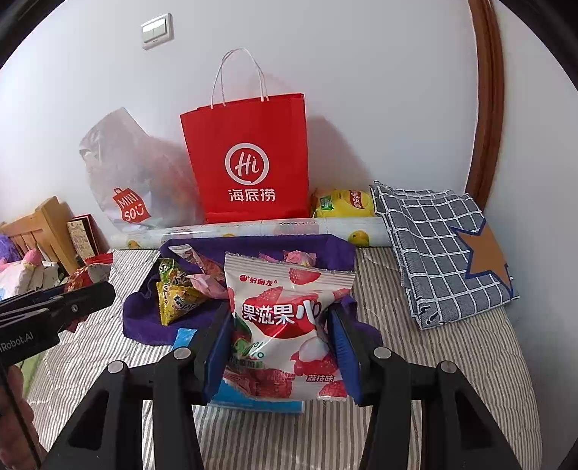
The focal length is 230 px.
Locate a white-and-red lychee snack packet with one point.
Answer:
(285, 327)

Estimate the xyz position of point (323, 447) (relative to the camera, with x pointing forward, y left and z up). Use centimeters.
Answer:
(17.3, -4.1, -22.9)

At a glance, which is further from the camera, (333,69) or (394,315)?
(333,69)

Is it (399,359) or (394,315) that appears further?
(394,315)

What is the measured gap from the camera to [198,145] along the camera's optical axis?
0.395 metres

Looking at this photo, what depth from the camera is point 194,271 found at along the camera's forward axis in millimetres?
411

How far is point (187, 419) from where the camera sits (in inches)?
1.76

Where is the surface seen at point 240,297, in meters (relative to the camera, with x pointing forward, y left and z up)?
(0.106, 0.023, -0.029)

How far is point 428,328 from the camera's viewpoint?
0.272 m

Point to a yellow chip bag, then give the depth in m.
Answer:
(342, 204), 0.497 m

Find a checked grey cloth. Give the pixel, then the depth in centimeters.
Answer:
(445, 251), 36.2 centimeters

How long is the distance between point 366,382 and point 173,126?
0.616 meters

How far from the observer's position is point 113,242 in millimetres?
466

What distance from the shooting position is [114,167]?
35.9 cm

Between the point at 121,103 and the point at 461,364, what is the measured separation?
35.76 inches

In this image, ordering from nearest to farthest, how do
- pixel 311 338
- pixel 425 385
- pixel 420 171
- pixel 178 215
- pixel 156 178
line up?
pixel 425 385
pixel 311 338
pixel 156 178
pixel 178 215
pixel 420 171

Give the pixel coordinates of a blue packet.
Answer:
(185, 337)

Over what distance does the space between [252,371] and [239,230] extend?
36.4cm

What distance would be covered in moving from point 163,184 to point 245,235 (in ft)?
0.696

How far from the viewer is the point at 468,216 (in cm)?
40.1

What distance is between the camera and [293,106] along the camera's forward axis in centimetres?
33.9
